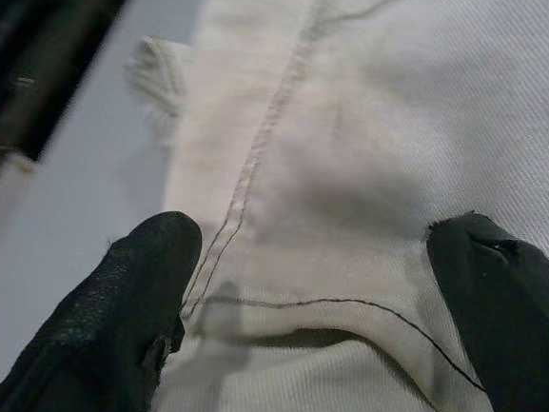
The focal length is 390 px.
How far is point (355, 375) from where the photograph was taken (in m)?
0.093

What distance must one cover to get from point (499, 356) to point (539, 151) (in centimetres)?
5.2

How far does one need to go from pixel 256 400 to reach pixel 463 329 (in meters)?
0.055

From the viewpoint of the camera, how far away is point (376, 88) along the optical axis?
11.1 cm

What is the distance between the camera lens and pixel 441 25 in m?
0.111

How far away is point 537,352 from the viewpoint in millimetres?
64

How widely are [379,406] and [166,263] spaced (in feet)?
0.196

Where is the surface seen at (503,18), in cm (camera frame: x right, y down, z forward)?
(6.2, -5.1, 10.2)

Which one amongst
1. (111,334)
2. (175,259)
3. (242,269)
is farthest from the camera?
(242,269)

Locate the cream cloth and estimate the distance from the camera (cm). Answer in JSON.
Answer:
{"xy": [377, 166], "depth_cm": 10.8}

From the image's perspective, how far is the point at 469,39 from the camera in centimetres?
10.5

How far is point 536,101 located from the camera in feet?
0.309

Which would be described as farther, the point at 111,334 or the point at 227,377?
the point at 227,377

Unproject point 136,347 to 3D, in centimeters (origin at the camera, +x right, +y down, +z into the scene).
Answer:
(-2.4, 2.4, 6.7)

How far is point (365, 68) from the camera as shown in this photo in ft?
0.367

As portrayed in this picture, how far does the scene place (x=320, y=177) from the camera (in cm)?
11.3

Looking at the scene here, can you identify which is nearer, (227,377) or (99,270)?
(99,270)
